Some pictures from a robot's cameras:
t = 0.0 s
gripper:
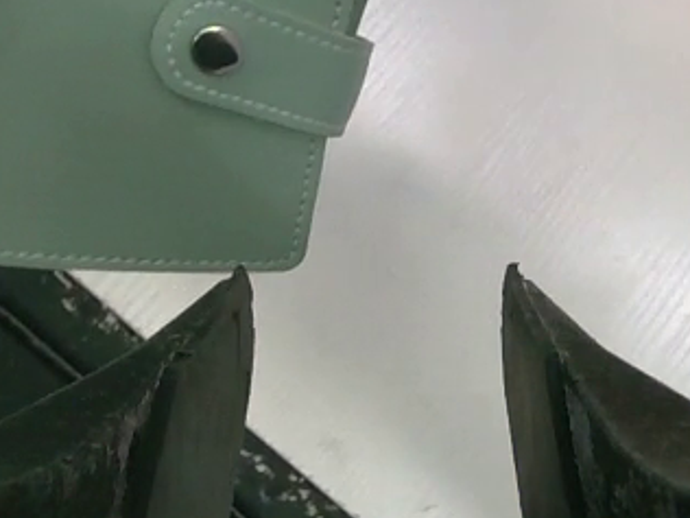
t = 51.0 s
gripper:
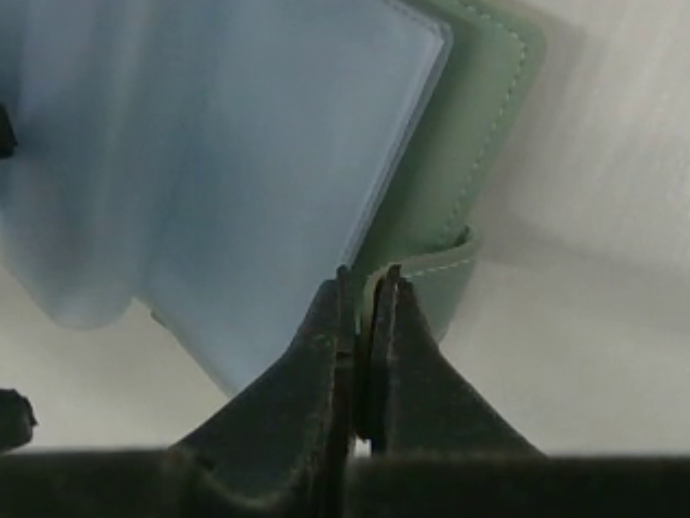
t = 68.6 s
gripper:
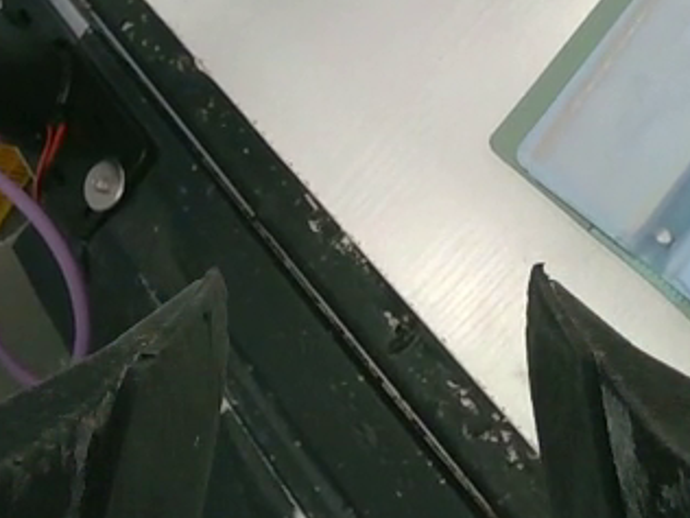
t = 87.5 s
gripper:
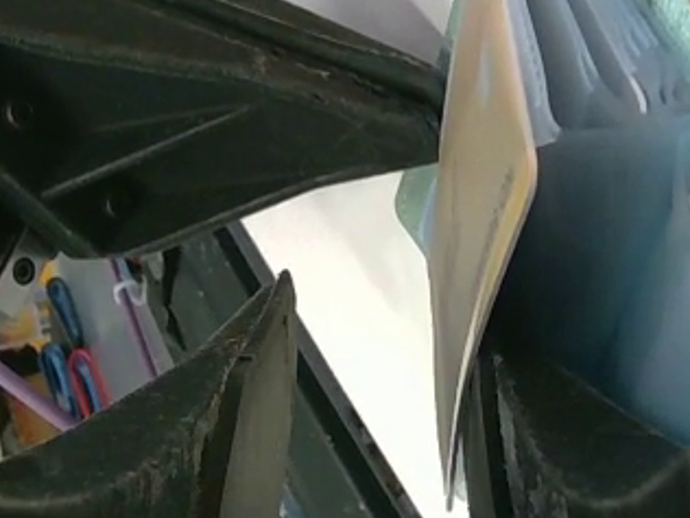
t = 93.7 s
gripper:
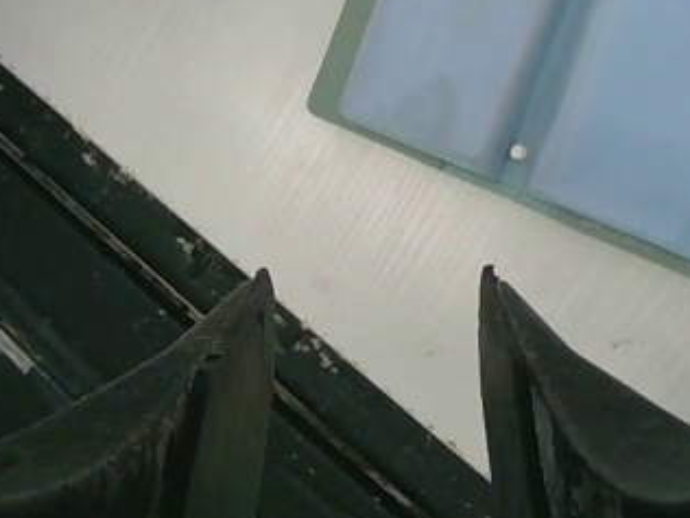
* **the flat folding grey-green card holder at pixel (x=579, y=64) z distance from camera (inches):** 10.6
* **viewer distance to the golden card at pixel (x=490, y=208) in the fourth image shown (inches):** 4.7
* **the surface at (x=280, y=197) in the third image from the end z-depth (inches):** 16.3
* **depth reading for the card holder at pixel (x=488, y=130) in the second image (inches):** 6.8
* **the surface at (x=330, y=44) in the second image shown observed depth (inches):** 6.2
